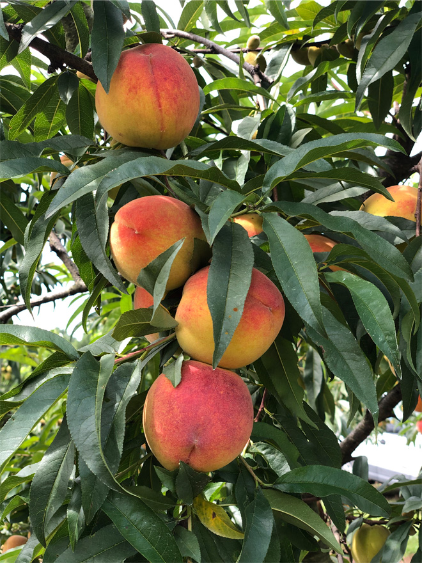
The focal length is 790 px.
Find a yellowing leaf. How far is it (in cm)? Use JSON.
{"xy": [215, 519], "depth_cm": 58.2}
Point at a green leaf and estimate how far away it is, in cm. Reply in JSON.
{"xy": [228, 284], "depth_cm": 54.1}
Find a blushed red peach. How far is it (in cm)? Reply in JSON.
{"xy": [198, 418], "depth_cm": 55.8}
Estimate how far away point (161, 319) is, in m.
0.567
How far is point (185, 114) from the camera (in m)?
0.651
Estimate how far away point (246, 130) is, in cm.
77.8
